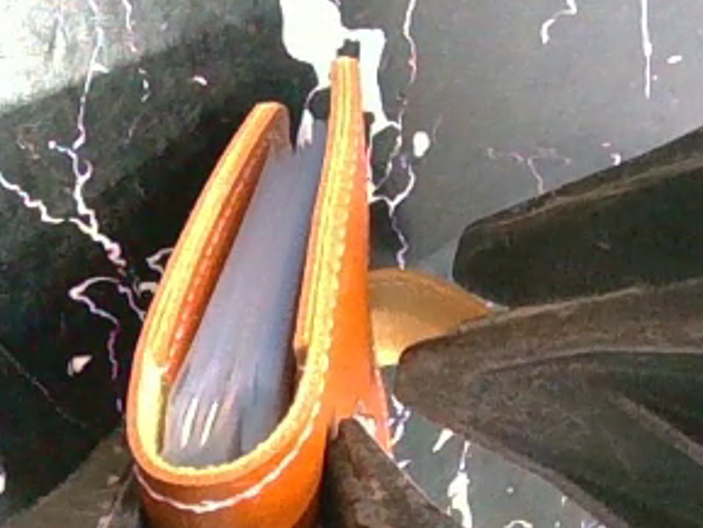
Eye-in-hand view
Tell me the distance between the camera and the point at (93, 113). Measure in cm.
Depth: 13.8 centimetres.

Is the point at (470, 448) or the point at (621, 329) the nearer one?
Should be the point at (621, 329).

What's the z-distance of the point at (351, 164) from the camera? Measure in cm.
13.7 centimetres from the camera.

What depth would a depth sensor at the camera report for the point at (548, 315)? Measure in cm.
Depth: 15.2 centimetres.

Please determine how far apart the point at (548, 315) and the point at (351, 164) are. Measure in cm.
Approximately 3.8 centimetres.

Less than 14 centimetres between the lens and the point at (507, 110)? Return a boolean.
false

